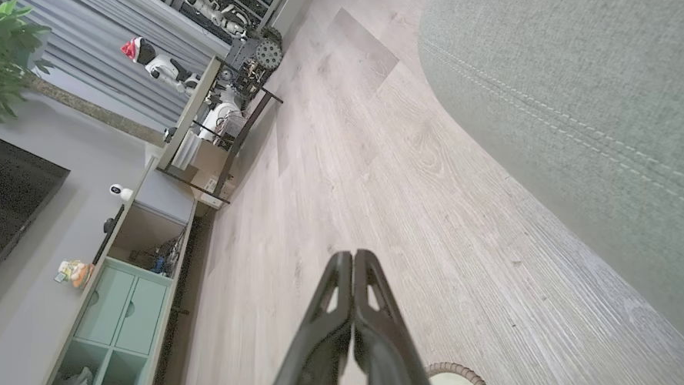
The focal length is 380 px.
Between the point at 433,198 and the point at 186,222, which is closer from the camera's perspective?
the point at 433,198

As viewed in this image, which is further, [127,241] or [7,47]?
[7,47]

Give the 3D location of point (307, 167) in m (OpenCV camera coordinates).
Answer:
(-0.139, -0.100, 1.578)

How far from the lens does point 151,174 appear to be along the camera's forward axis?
241.8 cm

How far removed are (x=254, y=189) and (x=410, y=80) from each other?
118.6cm

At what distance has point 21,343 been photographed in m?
1.683

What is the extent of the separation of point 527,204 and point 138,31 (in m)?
3.814

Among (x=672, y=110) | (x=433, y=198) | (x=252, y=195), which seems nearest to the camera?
(x=672, y=110)

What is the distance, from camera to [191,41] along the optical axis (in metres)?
3.544

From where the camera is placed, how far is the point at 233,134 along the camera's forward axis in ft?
9.529

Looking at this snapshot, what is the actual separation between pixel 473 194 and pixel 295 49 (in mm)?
2433

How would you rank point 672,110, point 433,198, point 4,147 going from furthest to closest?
point 4,147 → point 433,198 → point 672,110

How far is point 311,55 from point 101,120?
169.1 cm

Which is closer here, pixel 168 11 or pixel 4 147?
pixel 4 147

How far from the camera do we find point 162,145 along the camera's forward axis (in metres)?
2.960

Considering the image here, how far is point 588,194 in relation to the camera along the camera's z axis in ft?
0.825

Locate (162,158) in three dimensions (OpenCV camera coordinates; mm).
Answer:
(-1039, -197, 2259)

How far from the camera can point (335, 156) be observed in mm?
1377

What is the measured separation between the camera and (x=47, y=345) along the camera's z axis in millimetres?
1735

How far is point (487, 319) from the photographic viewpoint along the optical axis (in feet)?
1.971

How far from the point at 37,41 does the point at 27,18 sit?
0.568 feet

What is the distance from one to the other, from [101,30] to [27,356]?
2.846m

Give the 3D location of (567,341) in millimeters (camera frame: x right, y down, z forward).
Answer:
(296, 195, 490)
